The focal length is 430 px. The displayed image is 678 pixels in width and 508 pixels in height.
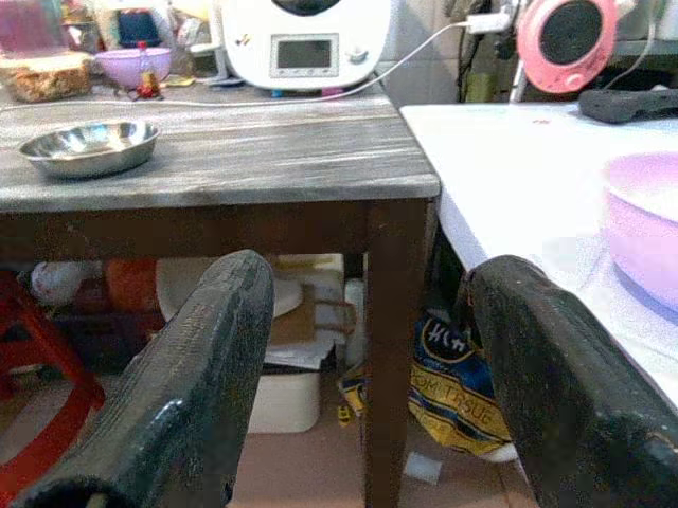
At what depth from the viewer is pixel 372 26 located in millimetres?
712

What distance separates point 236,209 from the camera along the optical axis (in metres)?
0.421

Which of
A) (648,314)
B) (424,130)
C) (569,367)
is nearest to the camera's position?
(569,367)

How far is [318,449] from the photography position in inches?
36.46

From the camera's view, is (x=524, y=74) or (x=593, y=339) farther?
(x=524, y=74)

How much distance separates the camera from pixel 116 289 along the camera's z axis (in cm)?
101.0

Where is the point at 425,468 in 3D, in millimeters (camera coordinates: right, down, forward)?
(180, 452, 874)

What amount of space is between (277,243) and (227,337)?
15.24 inches

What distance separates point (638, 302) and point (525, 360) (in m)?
0.201

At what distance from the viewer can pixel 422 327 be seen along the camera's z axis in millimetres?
915

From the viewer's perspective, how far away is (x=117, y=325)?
3.436 ft

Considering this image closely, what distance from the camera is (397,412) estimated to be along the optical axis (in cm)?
61.6

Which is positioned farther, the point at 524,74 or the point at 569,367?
the point at 524,74

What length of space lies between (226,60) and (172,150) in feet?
1.593

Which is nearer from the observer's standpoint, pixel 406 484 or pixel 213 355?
pixel 213 355

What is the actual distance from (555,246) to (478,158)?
0.610 ft

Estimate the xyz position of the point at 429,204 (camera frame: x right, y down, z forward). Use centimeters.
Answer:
(9.1, -4.1, 42.7)

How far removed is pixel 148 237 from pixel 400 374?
349 mm

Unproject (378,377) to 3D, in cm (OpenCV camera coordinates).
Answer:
(5.5, 17.3, 57.0)

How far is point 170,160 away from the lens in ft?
1.539

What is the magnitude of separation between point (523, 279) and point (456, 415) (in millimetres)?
781

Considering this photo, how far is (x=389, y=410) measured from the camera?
0.612 metres

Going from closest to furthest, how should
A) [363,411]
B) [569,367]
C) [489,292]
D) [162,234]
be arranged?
[569,367], [489,292], [162,234], [363,411]
